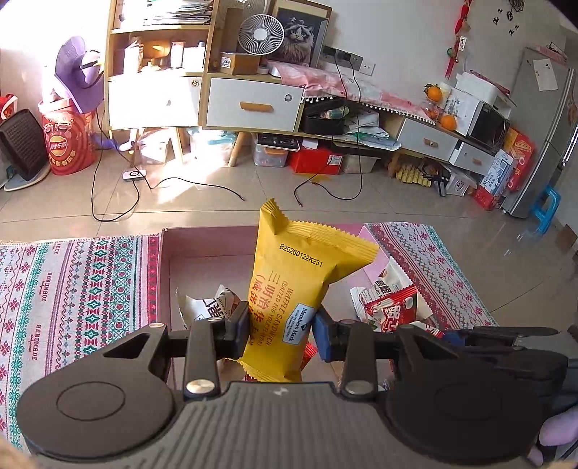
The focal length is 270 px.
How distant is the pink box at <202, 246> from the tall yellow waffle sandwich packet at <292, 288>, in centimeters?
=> 18.7 cm
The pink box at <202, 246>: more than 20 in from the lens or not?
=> no
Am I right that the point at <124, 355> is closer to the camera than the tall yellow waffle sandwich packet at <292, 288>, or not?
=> yes
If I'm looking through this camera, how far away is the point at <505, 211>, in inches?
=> 64.9 in
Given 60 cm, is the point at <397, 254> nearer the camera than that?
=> yes
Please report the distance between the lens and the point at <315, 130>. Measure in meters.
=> 1.069 m
